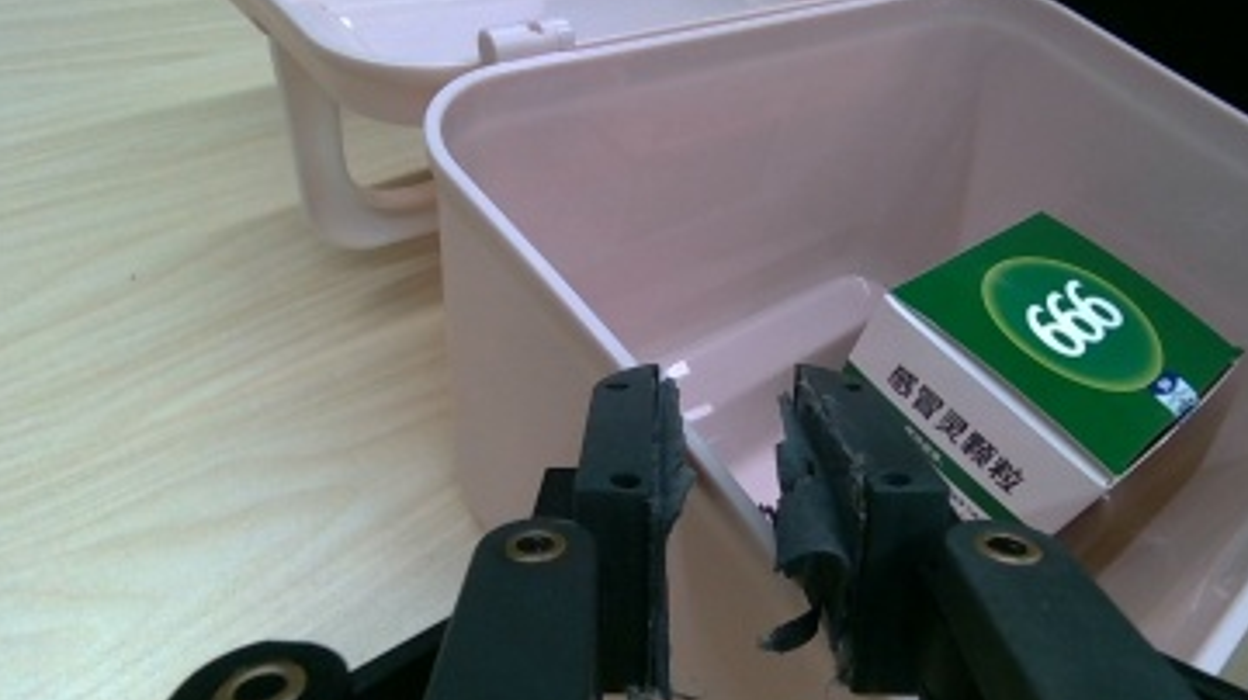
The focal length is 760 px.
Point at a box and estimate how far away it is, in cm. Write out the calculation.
Location: (1041, 362)
Endpoints: (947, 260), (1128, 465)
Span in pixels = sqrt((1128 - 947)**2 + (465 - 260)**2) = 273 px
True span ~ 7.6 cm
Distance = focal length * true span / span in pixels = 760 * 7.6 / 273 = 21.2 cm
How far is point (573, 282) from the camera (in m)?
0.21
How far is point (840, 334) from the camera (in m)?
0.30
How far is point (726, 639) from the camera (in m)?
0.11
